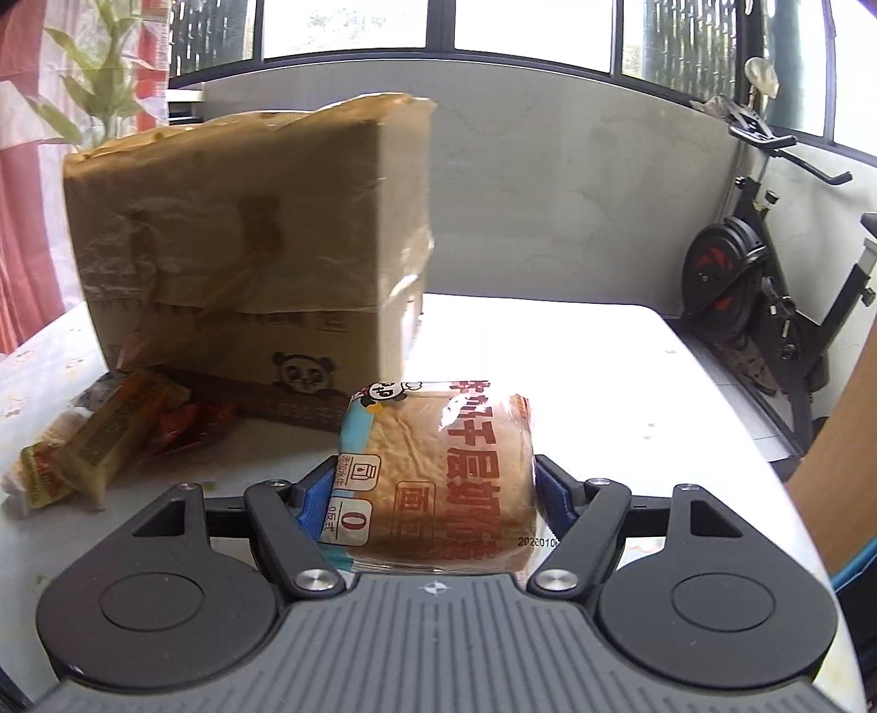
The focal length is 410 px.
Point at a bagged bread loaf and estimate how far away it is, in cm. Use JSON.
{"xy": [444, 477], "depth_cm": 11.3}
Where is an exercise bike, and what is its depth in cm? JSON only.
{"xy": [768, 307], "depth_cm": 89.6}
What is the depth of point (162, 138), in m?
0.185
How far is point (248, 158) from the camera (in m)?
0.188
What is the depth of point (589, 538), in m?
0.068
